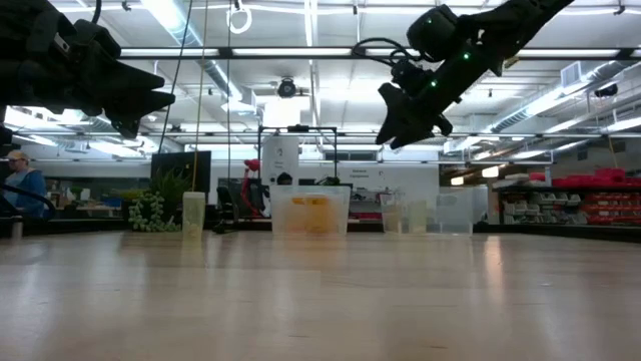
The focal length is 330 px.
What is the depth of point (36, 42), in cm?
31.1
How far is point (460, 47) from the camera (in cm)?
49.0
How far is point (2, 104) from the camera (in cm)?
40.3
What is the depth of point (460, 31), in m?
0.500
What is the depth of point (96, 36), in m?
0.405
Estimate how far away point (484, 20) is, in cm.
46.2
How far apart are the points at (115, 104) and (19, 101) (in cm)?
9.9
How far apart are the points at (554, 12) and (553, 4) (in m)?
0.027
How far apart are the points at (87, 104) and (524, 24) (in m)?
0.582
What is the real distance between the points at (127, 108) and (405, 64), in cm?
41.6
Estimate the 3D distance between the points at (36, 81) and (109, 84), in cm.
8.8
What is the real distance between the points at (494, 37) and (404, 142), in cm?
21.1
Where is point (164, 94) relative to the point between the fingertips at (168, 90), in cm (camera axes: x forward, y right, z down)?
1.7, -1.3, 0.1
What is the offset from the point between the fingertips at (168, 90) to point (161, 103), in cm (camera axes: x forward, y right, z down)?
1.3, -1.5, 1.3
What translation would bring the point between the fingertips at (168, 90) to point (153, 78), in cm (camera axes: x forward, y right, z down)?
-2.3, -0.7, -0.8
